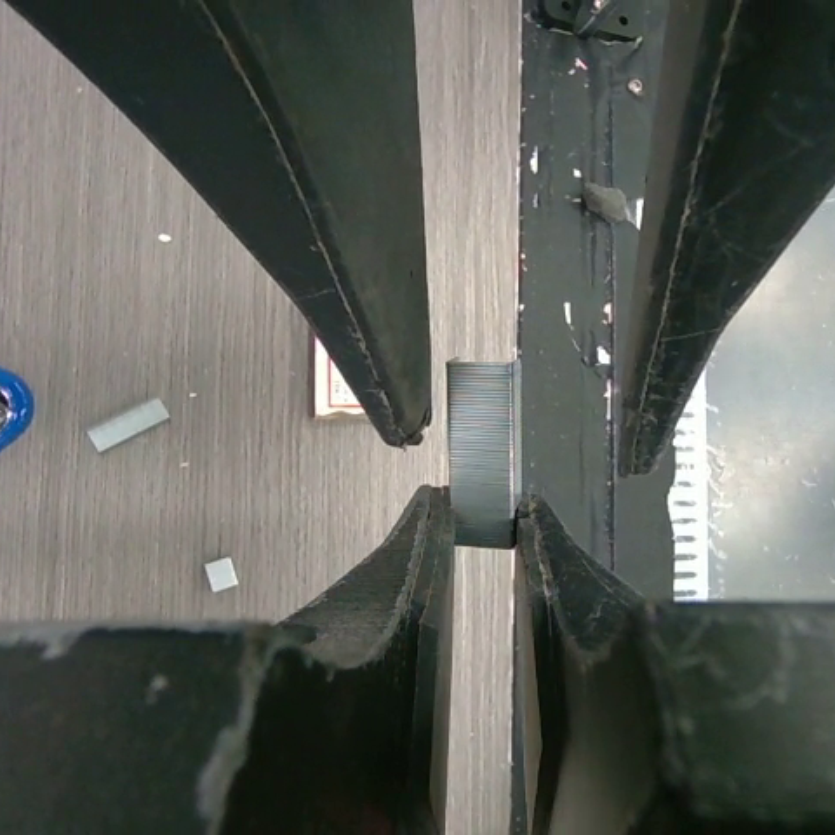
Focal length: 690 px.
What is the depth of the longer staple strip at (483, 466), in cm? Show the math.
Real size ~ 3.4 cm
Opposite edges: (482, 363), (485, 546)
Size in the image = sqrt((485 - 482)**2 + (546 - 363)**2) = 183 px
Distance = focal length * real size / size in the image = 690 * 3.4 / 183 = 12.8 cm
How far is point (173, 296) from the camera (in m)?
0.340
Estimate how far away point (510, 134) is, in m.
0.408
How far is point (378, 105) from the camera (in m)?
0.091
